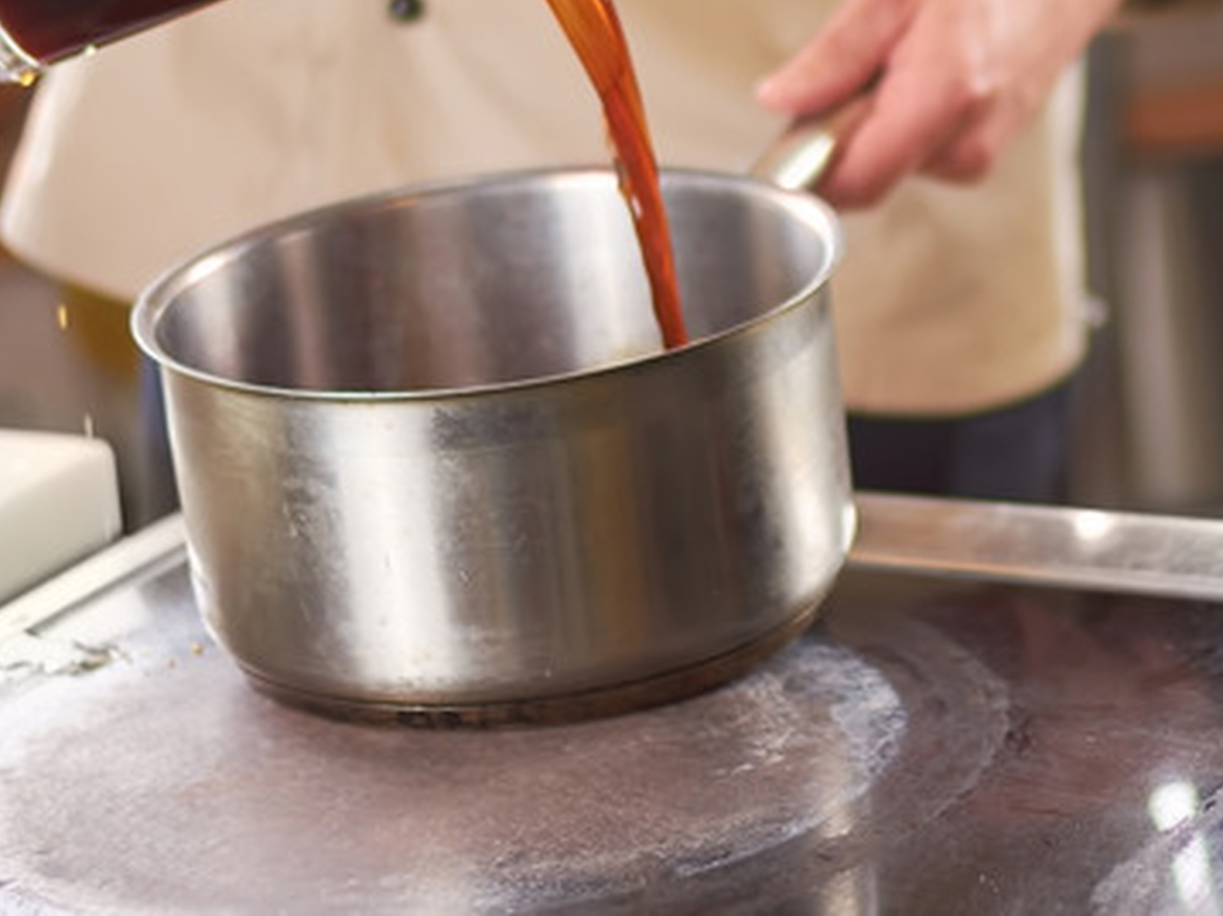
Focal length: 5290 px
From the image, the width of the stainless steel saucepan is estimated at 0.6 feet.
